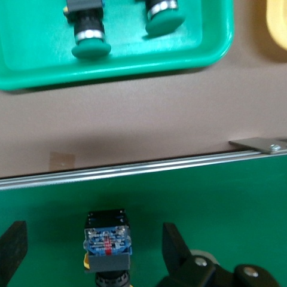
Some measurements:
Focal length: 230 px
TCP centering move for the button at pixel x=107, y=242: Right: 7 mm and down: 12 mm
